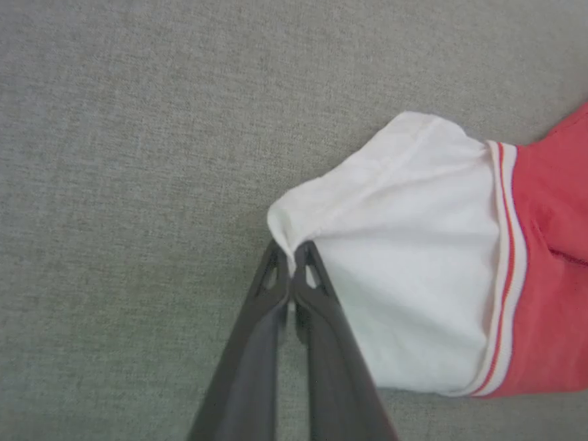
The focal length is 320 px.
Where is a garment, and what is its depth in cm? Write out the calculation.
Location: (516, 254)
Edge pixels: (491, 142), (572, 390)
Apparent size = √((572 − 491)² + (390 − 142)²) = 261 px
True size ≈ 13.4 cm
Distance from the camera = focal length × true size ÷ apparent size = 320 × 13.4 ÷ 261 = 16.4 cm
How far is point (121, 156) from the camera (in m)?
0.13
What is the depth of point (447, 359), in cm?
13.4
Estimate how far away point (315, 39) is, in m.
0.17
